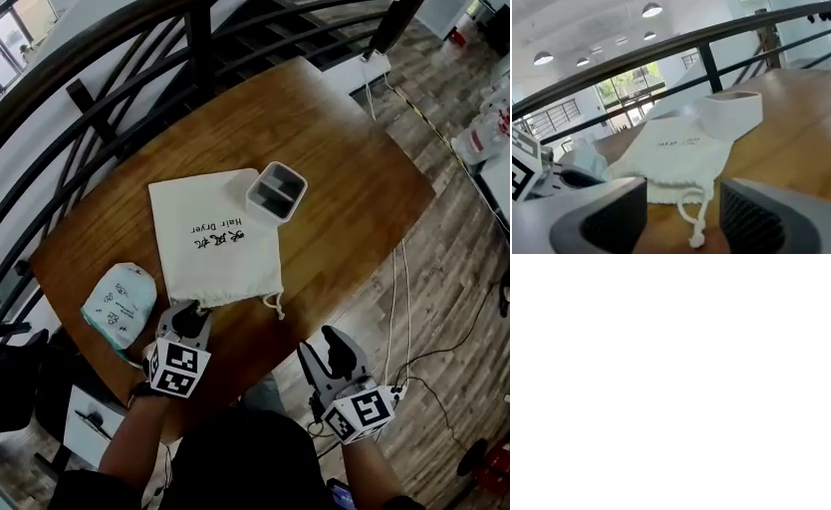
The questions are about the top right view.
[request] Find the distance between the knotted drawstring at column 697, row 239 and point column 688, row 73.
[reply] Approx. 2.25 meters.
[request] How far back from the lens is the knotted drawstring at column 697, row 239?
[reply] Approx. 0.16 meters.
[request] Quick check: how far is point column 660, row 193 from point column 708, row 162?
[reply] Approx. 0.09 meters.
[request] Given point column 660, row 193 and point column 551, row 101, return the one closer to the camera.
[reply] Point column 660, row 193.
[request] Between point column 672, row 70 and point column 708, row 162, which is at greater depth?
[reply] Point column 672, row 70.
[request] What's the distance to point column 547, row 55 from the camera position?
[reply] Approx. 3.39 meters.
